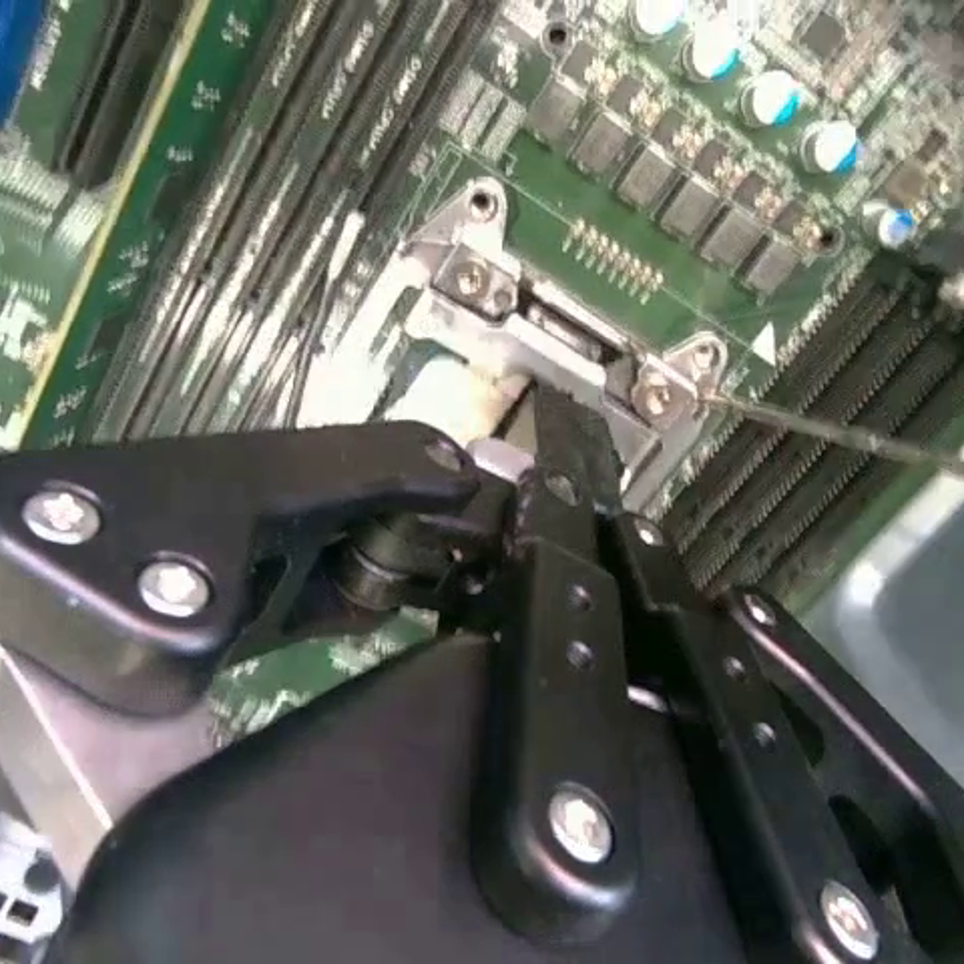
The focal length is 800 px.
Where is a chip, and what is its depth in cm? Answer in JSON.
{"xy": [736, 235], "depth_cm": 15.4}
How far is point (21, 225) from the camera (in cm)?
15.8
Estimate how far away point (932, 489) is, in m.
0.185
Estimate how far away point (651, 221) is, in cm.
15.9
